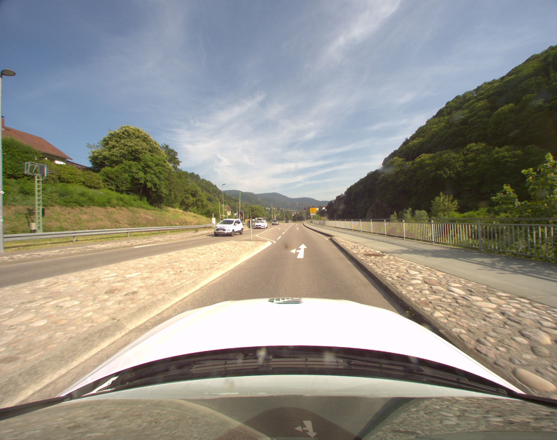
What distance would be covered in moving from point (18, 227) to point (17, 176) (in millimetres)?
9965

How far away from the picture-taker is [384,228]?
14797 millimetres

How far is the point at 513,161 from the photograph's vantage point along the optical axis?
73.0 metres

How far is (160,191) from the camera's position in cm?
4218

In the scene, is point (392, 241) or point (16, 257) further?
point (392, 241)

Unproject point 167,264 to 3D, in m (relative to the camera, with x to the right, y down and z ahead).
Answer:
(-3.34, 1.30, 6.05)

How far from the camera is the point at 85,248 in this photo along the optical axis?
1042 centimetres

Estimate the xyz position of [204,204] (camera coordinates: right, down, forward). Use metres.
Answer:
(-21.39, -3.99, 57.45)

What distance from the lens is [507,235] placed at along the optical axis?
6855 millimetres

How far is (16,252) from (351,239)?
16.7 metres

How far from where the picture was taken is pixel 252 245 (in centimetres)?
1093

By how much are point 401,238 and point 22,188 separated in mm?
36389

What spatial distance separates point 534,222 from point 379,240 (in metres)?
6.13

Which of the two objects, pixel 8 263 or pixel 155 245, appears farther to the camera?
pixel 155 245

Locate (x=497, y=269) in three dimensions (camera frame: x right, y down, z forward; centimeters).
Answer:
(533, 125, 518)

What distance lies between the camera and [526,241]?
6.15 m

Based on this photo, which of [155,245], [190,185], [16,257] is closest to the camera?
[16,257]

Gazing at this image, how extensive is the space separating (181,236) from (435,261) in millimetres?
17831

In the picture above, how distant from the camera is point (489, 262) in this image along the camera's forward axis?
19.4 ft

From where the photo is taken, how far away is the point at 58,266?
664 centimetres

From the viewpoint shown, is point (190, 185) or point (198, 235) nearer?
point (198, 235)

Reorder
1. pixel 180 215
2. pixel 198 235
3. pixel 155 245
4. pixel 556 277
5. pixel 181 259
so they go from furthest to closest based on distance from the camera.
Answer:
1. pixel 180 215
2. pixel 198 235
3. pixel 155 245
4. pixel 181 259
5. pixel 556 277

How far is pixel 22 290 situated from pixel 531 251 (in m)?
13.4
